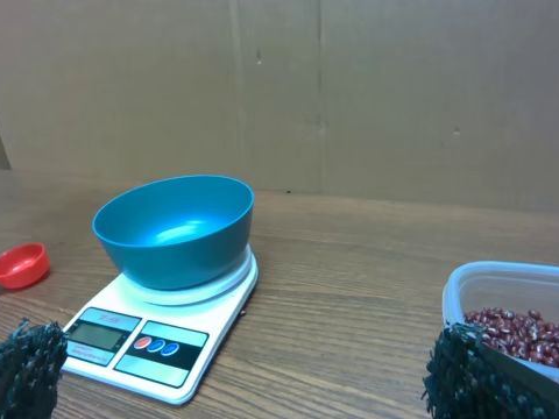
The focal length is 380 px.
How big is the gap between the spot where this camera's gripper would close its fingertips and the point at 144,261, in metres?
0.261

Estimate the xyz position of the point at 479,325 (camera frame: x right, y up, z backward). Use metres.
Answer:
(0.154, -0.090, -0.303)

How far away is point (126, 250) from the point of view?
326 mm

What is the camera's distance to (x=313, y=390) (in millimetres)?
303

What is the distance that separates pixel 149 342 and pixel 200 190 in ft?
0.642

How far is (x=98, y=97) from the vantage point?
2.403 ft

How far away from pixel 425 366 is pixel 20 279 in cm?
45.2

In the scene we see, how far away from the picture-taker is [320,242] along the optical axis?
51.0cm

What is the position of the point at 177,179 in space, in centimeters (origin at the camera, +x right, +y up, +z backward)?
(-12.6, 3.7, -46.1)

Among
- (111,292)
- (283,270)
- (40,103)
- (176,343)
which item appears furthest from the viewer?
(40,103)

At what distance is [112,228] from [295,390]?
25.0 cm

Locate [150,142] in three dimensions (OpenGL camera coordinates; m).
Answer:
(-0.257, 0.133, -0.736)

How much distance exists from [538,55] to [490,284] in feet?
1.100

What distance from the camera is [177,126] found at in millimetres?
698

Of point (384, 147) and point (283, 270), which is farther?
point (384, 147)

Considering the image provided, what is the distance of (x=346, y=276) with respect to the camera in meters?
0.439

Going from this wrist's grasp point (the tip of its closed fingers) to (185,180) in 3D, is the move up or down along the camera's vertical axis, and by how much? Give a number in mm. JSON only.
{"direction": "up", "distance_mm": 70}

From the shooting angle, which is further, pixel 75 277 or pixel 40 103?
pixel 40 103

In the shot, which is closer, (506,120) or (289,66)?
(506,120)

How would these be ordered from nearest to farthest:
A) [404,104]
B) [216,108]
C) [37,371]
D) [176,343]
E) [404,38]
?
1. [37,371]
2. [176,343]
3. [404,38]
4. [404,104]
5. [216,108]

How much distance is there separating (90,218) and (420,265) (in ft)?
1.703

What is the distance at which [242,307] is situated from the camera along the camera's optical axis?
0.397m

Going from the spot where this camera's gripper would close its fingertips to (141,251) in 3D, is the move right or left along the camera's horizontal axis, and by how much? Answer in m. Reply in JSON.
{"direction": "left", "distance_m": 0.113}

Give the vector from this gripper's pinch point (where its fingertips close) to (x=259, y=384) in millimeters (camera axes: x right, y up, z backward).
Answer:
(-10, -110, -215)

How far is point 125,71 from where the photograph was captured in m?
0.687

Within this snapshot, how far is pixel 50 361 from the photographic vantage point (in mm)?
85

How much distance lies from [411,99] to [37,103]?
77.1 centimetres
